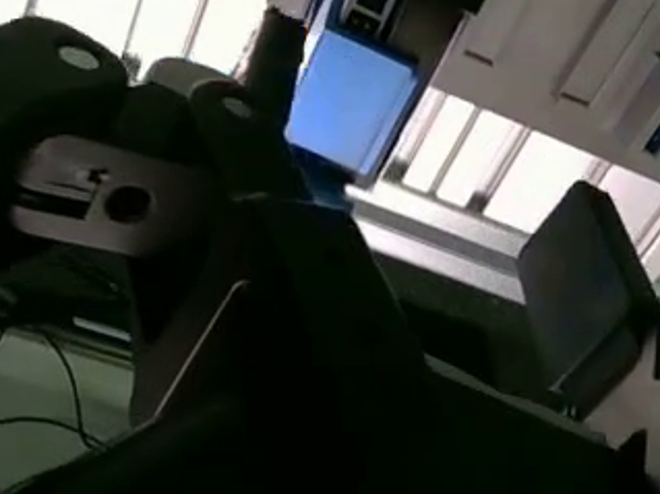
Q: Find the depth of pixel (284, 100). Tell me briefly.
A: Depth: 12.3 centimeters.
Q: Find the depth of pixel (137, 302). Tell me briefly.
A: Depth: 10.3 centimeters.
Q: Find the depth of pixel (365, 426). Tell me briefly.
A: Depth: 7.0 centimeters.
